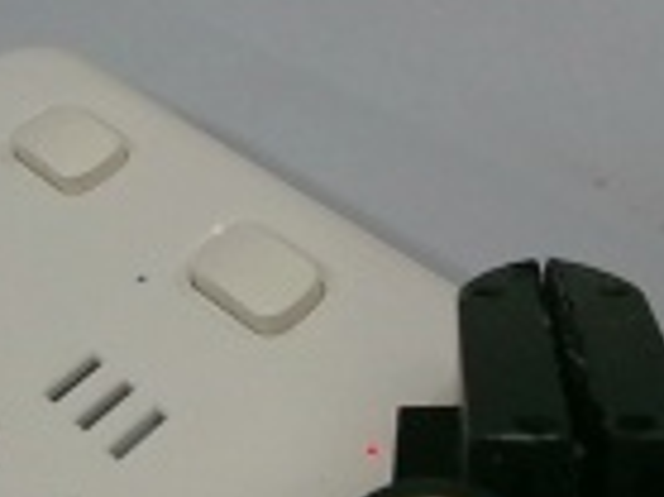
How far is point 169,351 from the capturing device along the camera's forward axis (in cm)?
13.1

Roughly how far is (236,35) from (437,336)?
0.385 feet

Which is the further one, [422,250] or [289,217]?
[422,250]

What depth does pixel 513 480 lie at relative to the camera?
0.246 feet

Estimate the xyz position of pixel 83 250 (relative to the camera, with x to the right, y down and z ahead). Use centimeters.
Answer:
(-3.3, 0.0, 14.6)

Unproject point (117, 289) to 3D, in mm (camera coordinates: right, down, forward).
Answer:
(-28, 5, 140)

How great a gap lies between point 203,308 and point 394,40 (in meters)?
0.10

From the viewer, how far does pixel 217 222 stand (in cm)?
14.5

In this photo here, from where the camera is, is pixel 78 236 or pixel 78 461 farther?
pixel 78 236

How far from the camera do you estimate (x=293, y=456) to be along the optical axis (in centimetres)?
11.8

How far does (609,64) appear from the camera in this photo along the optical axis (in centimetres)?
20.1

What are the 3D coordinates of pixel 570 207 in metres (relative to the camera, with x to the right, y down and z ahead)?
(0.042, -0.007, 0.177)

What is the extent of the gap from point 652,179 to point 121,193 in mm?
89

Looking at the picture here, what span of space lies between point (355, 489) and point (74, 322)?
0.04m

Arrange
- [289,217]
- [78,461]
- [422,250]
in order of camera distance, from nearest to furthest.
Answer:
1. [78,461]
2. [289,217]
3. [422,250]

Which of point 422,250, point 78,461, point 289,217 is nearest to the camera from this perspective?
point 78,461

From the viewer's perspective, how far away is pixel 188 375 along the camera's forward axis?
0.13 m

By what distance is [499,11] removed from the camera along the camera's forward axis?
0.711 ft

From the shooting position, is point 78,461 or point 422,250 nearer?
point 78,461

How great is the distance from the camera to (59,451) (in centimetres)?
12.4

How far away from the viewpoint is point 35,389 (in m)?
0.13

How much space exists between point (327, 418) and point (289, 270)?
2.3 cm
